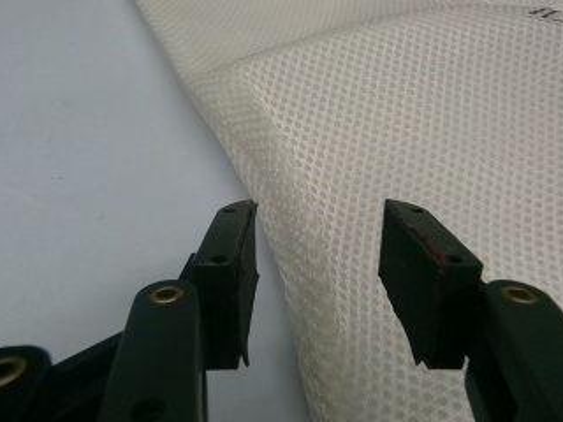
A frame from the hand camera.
(1) How far does the camera sit from the surface at (x=29, y=204)?
Solution: Depth: 165 mm.
(2) Depth-wise, the surface at (x=326, y=97) or the surface at (x=372, y=380): which comes first?
Solution: The surface at (x=372, y=380), I think.
(3) which one is more distant the surface at (x=80, y=155) or the surface at (x=21, y=39)
Solution: It would be the surface at (x=21, y=39).
(4) Range to the surface at (x=525, y=213)?
Solution: I'd say 158 mm.
